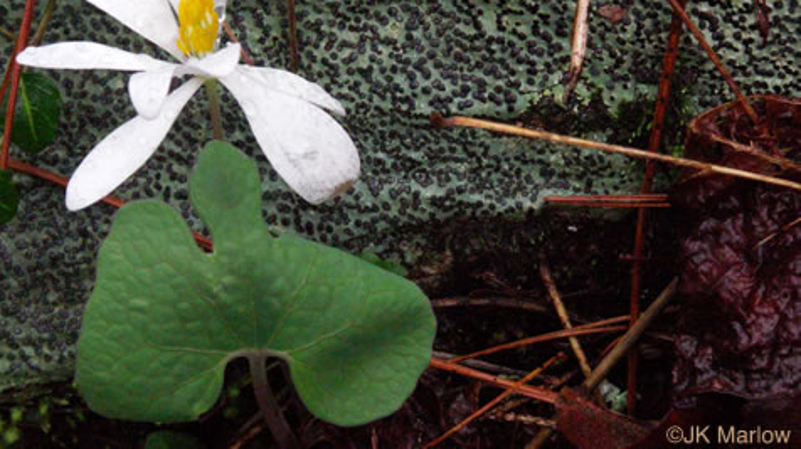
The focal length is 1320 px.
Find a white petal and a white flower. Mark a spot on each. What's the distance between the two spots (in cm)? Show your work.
White petal: pixel (84, 58), depth ≈ 17.7 cm
White flower: pixel (190, 42), depth ≈ 18.7 cm
Difference across the image ≈ 1.3 cm
Depth difference = 18.7 - 17.7 = 1.0 cm
Distance = √(difference across the image² + depth difference²) = √(1.3² + 1.0²) = 1.6 cm
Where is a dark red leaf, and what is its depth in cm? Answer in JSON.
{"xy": [741, 259], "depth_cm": 19.8}
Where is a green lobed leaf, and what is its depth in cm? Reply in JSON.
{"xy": [241, 311], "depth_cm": 18.2}
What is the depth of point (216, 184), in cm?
17.8
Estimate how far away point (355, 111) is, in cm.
21.7
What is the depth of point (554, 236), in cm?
21.9
